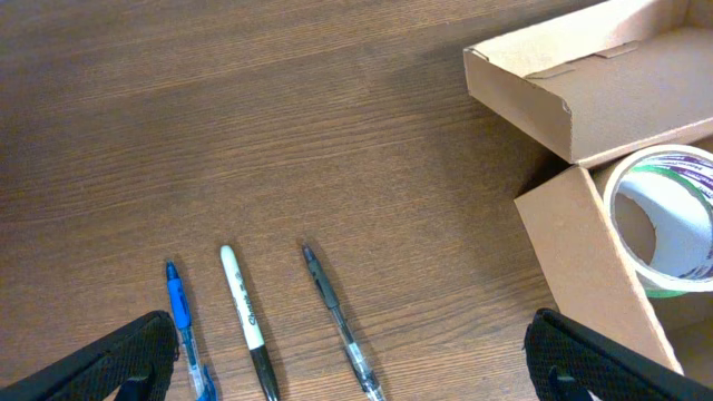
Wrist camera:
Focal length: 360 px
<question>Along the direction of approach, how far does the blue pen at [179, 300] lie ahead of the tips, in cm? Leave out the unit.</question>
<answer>15.9</answer>
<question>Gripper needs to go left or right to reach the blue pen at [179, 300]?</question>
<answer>left</answer>
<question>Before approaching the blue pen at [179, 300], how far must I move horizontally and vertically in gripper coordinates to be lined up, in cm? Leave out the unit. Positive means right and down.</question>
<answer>-14.6, 13.2</answer>
